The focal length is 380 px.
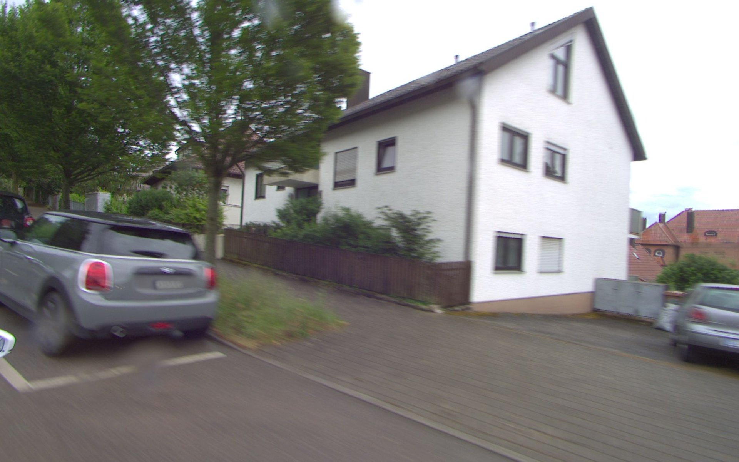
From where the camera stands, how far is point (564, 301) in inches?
472

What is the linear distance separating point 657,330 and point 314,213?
11.3 meters

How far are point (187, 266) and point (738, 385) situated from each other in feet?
25.1

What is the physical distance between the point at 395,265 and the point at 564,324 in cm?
504

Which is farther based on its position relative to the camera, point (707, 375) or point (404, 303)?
point (404, 303)

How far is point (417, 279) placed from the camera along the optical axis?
335 inches

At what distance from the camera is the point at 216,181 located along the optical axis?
7184 millimetres

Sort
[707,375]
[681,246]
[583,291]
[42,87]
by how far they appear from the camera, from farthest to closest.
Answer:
[681,246] > [583,291] > [42,87] > [707,375]

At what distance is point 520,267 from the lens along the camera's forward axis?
33.9 ft

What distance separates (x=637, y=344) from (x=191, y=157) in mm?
10415

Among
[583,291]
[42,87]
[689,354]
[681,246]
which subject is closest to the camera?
[689,354]

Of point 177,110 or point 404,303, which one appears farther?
point 404,303

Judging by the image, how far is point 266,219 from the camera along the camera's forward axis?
18.7 metres

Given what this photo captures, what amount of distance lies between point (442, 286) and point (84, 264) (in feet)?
21.1

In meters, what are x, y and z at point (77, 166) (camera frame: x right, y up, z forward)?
(-8.45, 2.08, 10.92)

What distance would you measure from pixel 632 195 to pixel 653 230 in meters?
51.2

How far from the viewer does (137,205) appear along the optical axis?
16.6m

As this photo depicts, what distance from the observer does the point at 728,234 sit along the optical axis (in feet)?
171

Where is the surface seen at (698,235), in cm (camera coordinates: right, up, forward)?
(4705, 80, 5455)

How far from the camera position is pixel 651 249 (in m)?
54.4

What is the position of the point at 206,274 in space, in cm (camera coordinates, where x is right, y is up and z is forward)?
(-206, -40, 475)

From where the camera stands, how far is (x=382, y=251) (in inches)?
376

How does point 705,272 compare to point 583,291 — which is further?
point 705,272
